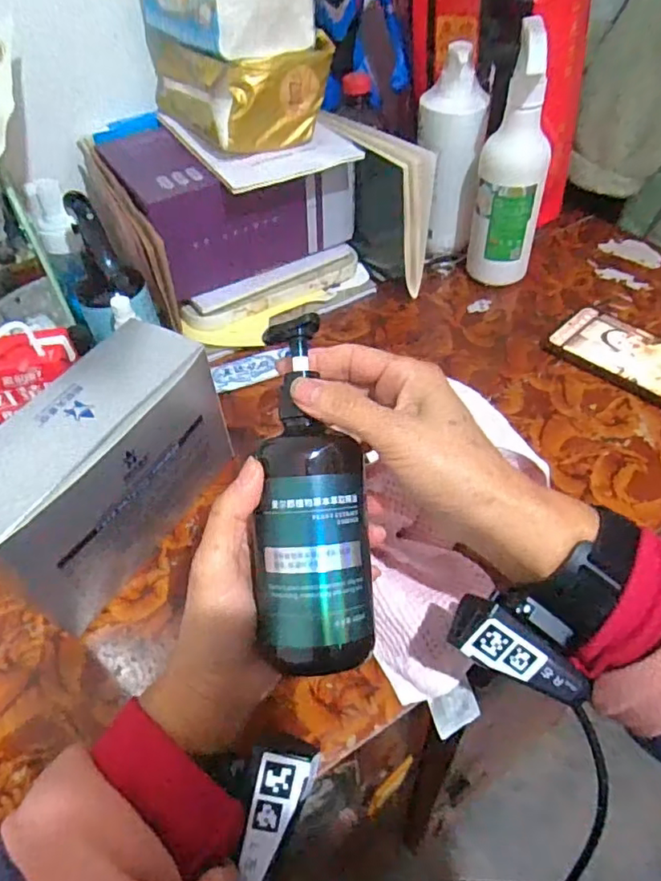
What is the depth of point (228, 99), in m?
0.49
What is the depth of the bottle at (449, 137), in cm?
58.5
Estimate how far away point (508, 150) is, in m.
0.52
